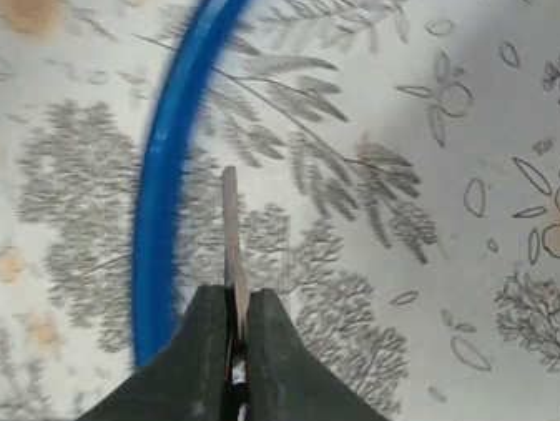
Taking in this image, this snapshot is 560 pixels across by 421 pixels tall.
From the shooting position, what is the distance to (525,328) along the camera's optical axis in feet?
0.567

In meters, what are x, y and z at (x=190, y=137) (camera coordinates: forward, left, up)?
(0.214, 0.027, 0.022)

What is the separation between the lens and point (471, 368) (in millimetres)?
180

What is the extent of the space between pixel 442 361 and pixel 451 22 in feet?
0.275

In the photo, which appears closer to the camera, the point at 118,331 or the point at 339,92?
the point at 339,92

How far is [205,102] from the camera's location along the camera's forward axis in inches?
8.35

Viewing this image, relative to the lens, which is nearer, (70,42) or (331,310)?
(331,310)

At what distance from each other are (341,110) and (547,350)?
78mm

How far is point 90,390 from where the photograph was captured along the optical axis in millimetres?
247

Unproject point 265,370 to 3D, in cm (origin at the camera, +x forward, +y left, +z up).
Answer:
(9.5, 0.2, -2.1)

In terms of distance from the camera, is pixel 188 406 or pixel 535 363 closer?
pixel 188 406

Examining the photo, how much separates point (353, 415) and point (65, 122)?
185 millimetres

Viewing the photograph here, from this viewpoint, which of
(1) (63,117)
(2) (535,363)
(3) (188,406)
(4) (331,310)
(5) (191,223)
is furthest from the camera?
(1) (63,117)

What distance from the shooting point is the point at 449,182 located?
179mm

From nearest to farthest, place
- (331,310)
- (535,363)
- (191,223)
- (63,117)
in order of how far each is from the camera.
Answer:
(535,363), (331,310), (191,223), (63,117)

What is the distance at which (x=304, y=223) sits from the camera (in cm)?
19.9

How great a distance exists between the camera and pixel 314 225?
0.649ft

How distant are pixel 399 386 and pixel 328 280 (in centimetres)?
3.4

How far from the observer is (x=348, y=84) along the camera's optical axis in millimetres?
189

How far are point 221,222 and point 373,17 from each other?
7.2 cm

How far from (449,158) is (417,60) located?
0.026 meters

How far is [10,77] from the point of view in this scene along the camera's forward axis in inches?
9.96

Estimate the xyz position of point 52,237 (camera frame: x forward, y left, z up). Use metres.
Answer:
(0.249, 0.080, -0.009)
